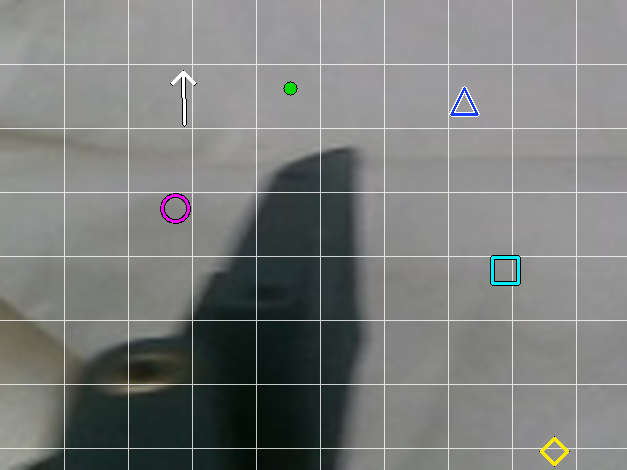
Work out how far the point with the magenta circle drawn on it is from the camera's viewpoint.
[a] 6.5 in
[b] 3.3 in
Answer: a
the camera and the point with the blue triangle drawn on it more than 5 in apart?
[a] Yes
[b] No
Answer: a
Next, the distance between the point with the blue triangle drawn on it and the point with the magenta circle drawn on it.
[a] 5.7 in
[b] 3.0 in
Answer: b
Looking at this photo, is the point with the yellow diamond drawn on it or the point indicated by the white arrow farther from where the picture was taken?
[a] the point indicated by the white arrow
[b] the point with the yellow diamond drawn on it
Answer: a
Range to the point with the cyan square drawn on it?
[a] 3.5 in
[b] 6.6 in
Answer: b
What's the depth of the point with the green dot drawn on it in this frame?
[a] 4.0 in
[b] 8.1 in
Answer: b
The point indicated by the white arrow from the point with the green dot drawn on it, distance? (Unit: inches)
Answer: 1.0 in
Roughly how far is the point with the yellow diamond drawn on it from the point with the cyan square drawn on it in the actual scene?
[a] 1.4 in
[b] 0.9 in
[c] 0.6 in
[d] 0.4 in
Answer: a
